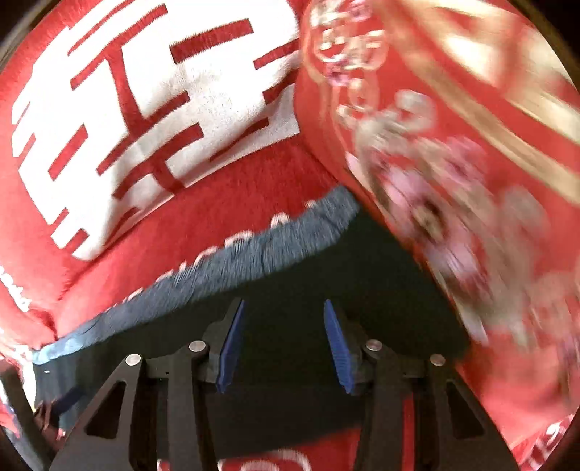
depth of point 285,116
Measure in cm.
about 21.9 centimetres

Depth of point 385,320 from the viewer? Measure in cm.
about 11.5 centimetres

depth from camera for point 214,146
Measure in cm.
about 20.5 centimetres

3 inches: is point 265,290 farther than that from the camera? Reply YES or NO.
YES

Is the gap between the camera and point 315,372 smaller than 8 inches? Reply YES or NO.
YES

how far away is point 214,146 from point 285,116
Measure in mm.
about 85 millimetres

